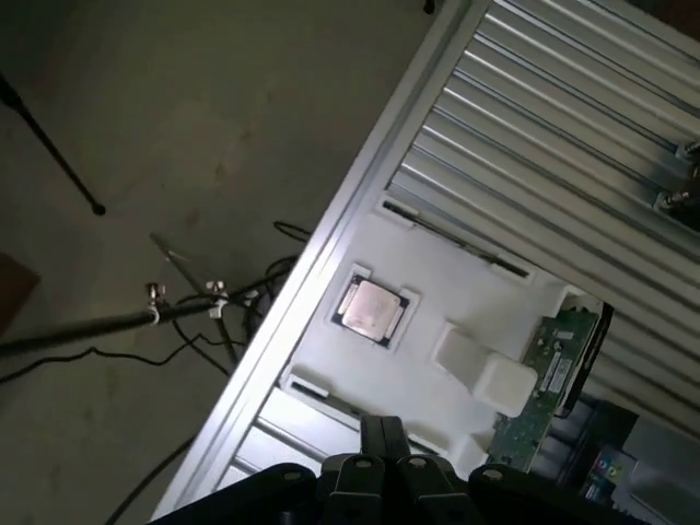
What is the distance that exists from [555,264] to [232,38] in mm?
1251

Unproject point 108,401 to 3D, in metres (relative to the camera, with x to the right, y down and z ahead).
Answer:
(-0.687, 0.384, 1.218)

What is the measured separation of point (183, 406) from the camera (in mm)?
1209

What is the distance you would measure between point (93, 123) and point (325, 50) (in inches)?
28.50

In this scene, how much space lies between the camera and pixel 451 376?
0.37 meters

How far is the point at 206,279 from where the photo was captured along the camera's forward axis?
4.042 feet

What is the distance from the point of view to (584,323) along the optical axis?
314mm

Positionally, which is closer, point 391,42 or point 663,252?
point 663,252

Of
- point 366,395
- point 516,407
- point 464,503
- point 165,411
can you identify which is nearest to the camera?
point 464,503

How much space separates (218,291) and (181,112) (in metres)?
0.71

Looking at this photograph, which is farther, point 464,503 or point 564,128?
point 564,128

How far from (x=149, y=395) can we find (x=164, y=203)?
0.55 metres

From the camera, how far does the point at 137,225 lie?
1.25 meters

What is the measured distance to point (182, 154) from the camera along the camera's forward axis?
49.74 inches

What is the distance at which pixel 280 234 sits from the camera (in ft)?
4.05

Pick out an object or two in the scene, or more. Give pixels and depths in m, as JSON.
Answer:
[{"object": "ram", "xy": [454, 240], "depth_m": 0.359}, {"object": "processor", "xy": [372, 310], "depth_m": 0.363}]

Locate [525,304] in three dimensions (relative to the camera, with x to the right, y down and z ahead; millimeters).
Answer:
(154, 32, 376)

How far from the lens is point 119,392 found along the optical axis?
1219 mm
